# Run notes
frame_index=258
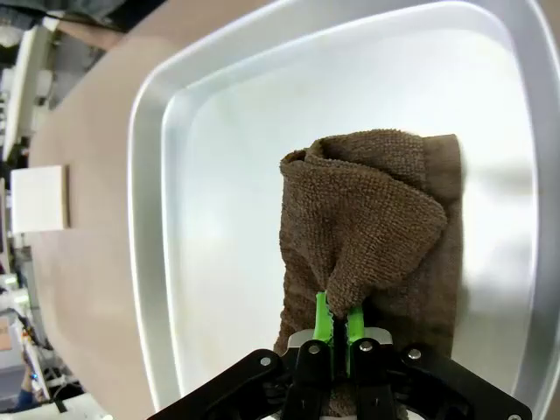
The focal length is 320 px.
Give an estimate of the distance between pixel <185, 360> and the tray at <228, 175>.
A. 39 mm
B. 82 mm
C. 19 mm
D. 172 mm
D.
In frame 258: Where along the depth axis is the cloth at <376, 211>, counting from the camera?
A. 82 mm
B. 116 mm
B.
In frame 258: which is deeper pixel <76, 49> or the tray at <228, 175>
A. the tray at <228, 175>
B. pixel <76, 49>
B.
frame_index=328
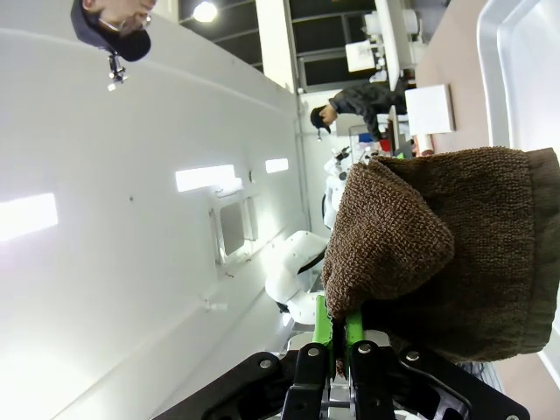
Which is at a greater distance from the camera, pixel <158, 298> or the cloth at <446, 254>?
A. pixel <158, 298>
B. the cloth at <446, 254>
A.
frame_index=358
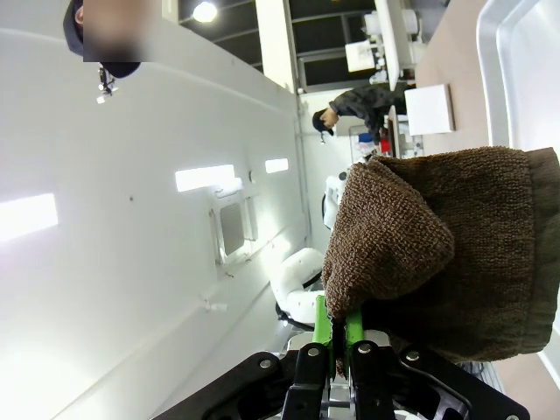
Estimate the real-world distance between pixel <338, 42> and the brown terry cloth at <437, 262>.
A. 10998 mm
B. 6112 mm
B.
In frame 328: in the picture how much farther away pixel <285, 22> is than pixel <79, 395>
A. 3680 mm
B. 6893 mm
A.
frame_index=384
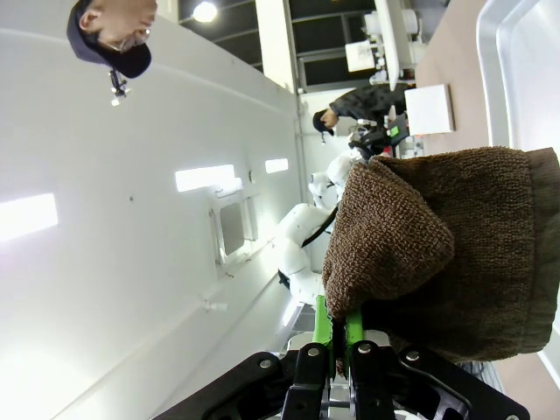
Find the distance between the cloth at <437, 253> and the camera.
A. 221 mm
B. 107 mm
B.
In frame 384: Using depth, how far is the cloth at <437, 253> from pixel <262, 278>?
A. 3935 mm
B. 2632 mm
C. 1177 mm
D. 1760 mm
A.
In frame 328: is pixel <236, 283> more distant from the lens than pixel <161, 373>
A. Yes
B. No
A.
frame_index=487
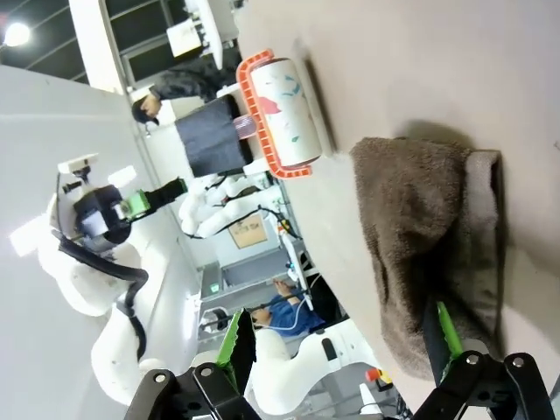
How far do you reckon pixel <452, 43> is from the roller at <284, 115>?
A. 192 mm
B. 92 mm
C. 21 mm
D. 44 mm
A.
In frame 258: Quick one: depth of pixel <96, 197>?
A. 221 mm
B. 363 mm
B.
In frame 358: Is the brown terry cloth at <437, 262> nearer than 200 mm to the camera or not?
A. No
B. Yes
B.
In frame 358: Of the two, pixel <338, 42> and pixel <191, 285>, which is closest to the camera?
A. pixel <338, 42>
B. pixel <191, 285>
B.
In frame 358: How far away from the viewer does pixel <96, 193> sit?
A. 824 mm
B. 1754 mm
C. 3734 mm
B.
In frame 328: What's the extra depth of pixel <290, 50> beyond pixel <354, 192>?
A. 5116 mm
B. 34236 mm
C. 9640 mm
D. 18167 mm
A.
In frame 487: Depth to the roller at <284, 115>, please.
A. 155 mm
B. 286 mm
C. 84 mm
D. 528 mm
B.
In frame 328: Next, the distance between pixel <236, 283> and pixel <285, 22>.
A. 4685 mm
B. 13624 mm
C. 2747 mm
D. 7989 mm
A.
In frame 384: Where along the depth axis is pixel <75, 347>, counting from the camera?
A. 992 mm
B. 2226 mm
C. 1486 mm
C.
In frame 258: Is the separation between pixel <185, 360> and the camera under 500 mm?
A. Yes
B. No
A.
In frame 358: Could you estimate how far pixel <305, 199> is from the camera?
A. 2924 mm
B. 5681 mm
B.
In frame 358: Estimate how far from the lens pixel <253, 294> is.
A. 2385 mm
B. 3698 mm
B.
